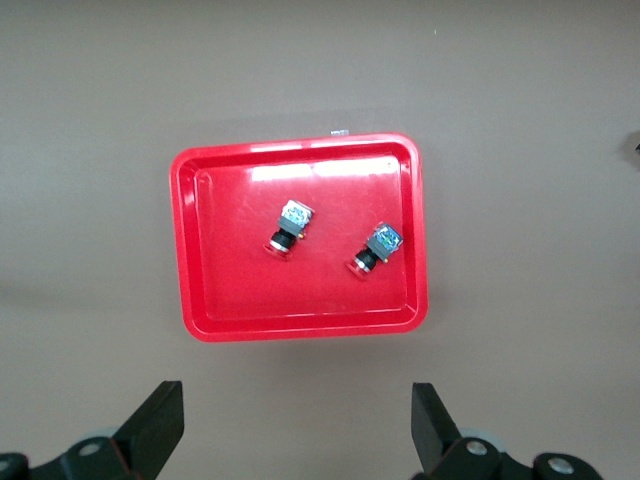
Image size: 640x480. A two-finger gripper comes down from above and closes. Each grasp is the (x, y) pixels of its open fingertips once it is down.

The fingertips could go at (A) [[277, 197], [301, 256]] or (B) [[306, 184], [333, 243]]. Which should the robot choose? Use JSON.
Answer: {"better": "A", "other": "slips"}

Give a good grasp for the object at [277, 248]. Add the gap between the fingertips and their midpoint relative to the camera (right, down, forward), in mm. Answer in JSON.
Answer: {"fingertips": [[271, 223], [311, 241]], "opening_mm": 59, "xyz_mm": [-43, -16, 533]}

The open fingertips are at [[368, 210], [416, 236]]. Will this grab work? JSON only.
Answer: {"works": false, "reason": "slips"}

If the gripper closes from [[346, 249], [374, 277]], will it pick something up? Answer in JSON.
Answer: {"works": true}

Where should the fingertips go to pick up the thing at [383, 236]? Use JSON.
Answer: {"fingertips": [[357, 238], [389, 265]]}

